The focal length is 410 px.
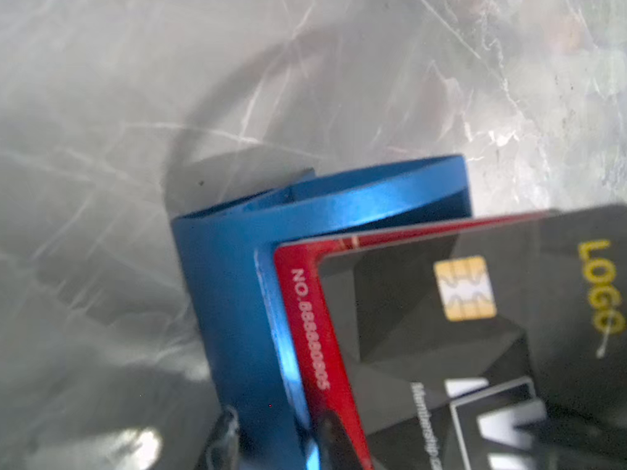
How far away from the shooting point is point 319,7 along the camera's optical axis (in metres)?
0.11

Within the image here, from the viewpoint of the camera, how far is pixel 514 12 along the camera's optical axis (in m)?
0.19

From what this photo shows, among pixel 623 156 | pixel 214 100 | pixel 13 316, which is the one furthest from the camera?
pixel 623 156

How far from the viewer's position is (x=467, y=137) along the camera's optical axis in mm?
163

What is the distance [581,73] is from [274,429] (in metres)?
0.25

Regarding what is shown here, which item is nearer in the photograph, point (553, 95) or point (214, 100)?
point (214, 100)

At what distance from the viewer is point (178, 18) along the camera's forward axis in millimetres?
87

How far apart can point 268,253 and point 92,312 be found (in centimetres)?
3.6

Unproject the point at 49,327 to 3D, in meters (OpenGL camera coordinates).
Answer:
(-0.049, -0.016, -0.076)

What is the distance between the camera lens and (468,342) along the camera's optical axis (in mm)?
78

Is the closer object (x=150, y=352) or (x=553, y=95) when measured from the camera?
(x=150, y=352)

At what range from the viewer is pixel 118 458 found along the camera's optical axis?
0.09 metres

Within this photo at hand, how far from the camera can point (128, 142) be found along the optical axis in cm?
8.2

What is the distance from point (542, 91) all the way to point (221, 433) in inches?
8.12

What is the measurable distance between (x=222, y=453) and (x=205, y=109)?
0.220ft

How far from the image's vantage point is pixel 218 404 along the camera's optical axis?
100 millimetres

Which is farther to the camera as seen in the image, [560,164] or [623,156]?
[623,156]

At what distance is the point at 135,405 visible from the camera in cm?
8.7

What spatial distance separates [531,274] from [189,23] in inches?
3.30

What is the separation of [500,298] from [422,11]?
0.352 ft

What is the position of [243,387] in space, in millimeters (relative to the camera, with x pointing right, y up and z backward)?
(-15, -30, -90)

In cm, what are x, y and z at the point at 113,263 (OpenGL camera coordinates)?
(-4.1, -0.5, -8.2)

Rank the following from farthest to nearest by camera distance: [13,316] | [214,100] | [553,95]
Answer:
1. [553,95]
2. [214,100]
3. [13,316]
